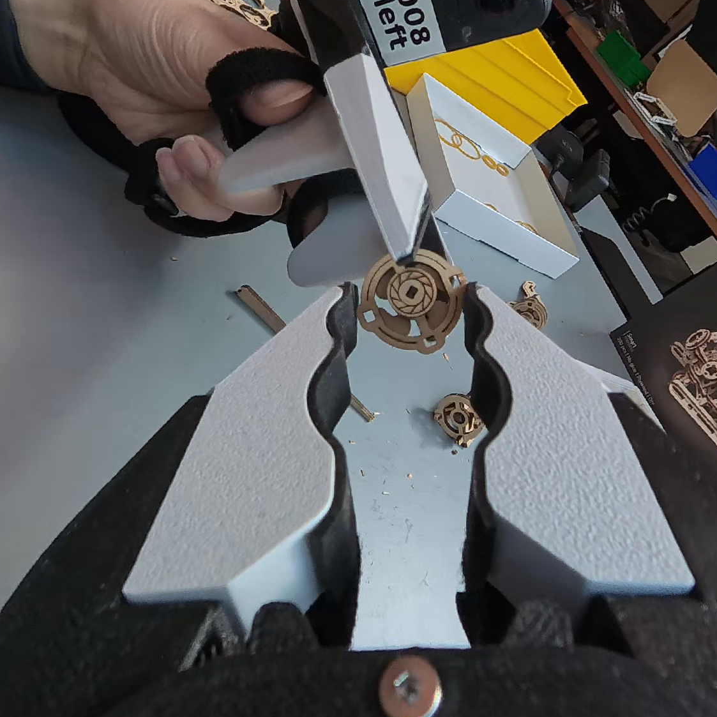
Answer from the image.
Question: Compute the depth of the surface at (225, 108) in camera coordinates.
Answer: 16.7 centimetres

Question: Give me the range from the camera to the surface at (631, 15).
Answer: 288.4 centimetres

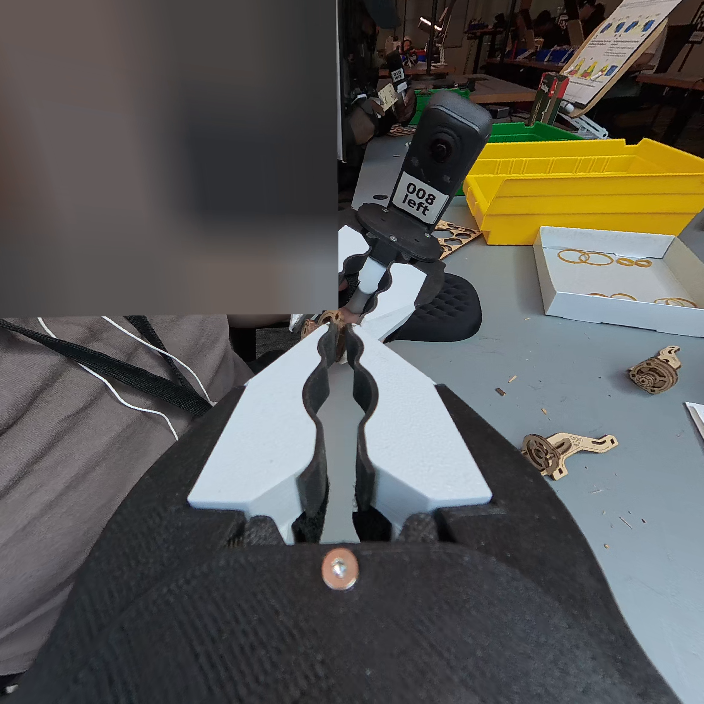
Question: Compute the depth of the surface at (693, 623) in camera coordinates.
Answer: 17.9 centimetres

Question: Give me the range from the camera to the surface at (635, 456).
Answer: 25.0 centimetres

